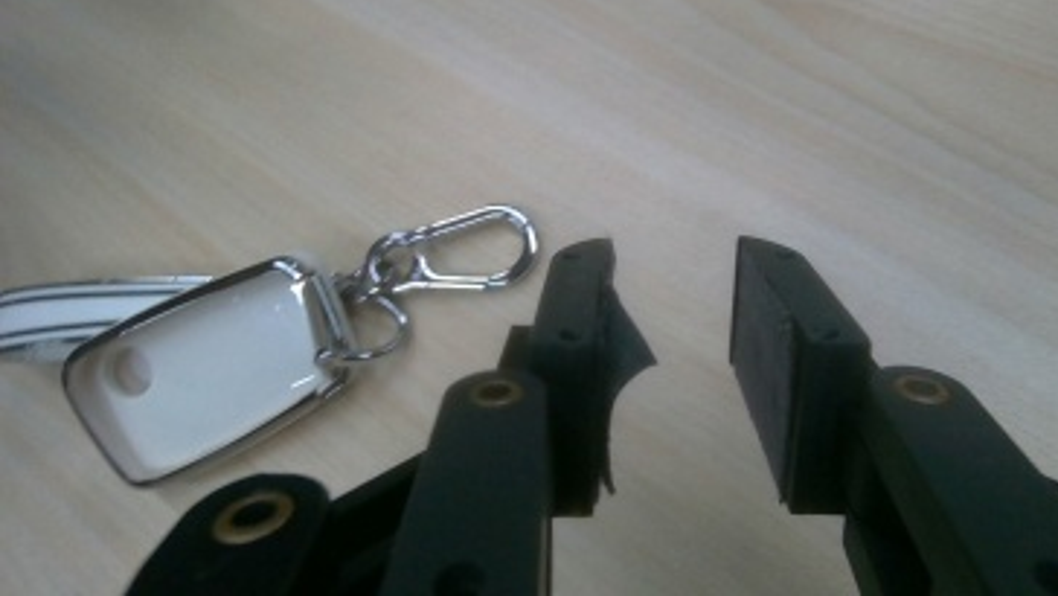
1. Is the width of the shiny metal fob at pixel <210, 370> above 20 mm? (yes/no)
Yes
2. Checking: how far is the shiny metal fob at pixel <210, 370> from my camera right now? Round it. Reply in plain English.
In camera coordinates, the shiny metal fob at pixel <210, 370> has a depth of 6 in.
